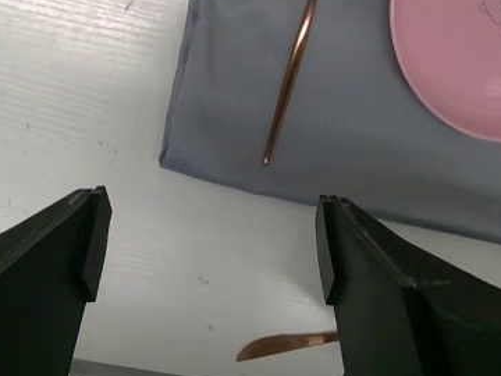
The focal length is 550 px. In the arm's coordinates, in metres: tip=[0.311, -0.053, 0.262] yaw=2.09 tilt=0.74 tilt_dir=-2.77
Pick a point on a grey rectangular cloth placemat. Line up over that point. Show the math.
Grey rectangular cloth placemat: pixel (359, 139)
Spot straight below the gripper: (178, 116)
Offset right in the picture: about 0.135 m
Offset up in the picture: about -0.020 m
Picture right, in the arm's axes = (cos(yaw), sin(yaw)) = (cos(2.09), sin(2.09)) = (-0.496, 0.868)
Picture up, in the arm's axes = (-sin(yaw), cos(yaw)) = (-0.868, -0.496)
Move = offset right * picture right + offset up * picture up = 0.135 * (-0.496, 0.868) + (-0.020) * (-0.868, -0.496) = (-0.050, 0.127) m
Target = tip + move = (0.311, -0.053) + (-0.050, 0.127) = (0.261, 0.074) m
Distance to move = sqrt((-0.050)^2 + 0.127^2) = 0.136 m
Lined up already (within 0.02 m)? 0.136 >= 0.02, so no
